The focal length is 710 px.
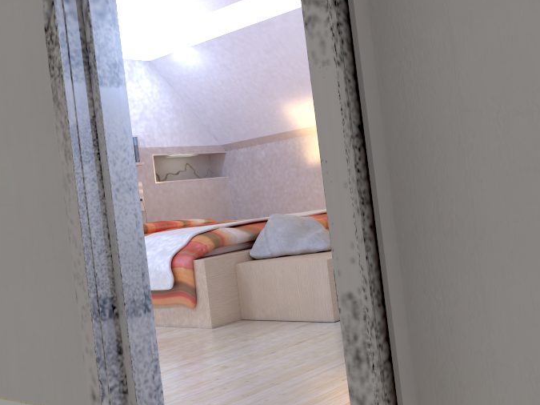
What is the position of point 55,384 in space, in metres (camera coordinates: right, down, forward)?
(-0.75, 0.63, 2.54)

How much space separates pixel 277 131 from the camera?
736 centimetres

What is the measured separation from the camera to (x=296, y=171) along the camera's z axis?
24.1 feet

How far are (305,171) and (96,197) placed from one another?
5270mm

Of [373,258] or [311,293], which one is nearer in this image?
[373,258]

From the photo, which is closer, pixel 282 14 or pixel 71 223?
pixel 71 223

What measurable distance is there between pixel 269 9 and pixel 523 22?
504cm

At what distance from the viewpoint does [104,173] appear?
6.82 ft

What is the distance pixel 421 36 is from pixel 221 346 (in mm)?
2098

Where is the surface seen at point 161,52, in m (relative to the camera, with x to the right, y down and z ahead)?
(-1.09, -1.51, 7.19)

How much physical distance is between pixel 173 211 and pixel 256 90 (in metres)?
1.54

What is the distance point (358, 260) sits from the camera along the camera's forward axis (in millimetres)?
1370

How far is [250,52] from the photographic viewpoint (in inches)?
261

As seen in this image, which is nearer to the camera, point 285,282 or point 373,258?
point 373,258

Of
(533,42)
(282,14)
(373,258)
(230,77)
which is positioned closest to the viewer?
(533,42)

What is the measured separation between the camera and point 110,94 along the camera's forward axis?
209 cm

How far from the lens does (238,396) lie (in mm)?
2319

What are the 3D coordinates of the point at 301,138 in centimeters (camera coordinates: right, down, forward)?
(32, -66, 726)

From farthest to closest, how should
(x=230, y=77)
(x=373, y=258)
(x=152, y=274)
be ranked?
(x=230, y=77) > (x=152, y=274) > (x=373, y=258)

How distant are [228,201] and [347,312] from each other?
6636mm

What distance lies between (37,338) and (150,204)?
15.3 feet

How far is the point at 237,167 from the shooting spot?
26.0ft

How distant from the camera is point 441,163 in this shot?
1421 mm
